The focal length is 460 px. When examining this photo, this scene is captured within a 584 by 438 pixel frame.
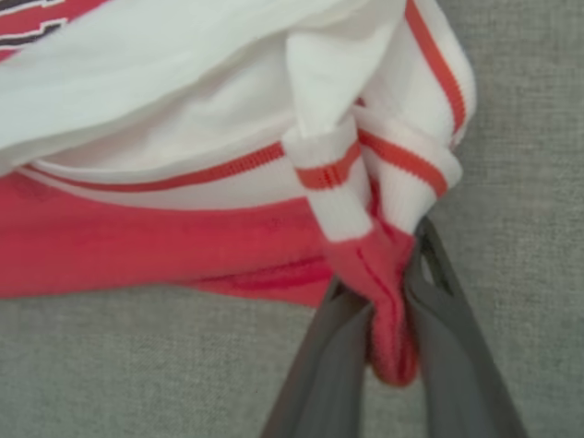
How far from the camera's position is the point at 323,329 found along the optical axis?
7.4 cm

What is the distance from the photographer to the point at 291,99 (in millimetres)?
92

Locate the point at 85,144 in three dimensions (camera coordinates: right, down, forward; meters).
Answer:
(-0.047, -0.017, 0.113)

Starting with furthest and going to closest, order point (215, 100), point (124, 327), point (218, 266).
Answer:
point (124, 327) > point (218, 266) > point (215, 100)

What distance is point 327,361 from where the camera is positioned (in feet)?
0.229

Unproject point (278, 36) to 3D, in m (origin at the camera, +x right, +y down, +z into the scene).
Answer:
(-0.003, -0.035, 0.087)

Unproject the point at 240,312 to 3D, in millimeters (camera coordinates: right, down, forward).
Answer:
(-14, 26, 136)

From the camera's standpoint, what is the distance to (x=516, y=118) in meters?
0.107

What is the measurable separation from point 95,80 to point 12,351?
10.9cm

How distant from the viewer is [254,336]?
5.27 inches

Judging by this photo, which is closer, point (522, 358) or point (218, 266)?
point (522, 358)

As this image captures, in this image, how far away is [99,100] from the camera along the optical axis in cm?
10.8

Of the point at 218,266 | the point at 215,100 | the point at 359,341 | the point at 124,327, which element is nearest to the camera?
the point at 359,341

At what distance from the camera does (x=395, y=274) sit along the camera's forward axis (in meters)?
0.082

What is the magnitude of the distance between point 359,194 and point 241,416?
8.5 cm

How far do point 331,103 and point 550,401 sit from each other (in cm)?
8.7

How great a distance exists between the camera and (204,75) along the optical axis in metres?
0.095

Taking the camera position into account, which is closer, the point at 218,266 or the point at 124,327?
the point at 218,266

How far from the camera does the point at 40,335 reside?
0.166 metres

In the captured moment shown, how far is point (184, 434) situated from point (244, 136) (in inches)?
3.76

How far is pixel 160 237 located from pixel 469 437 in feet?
0.343
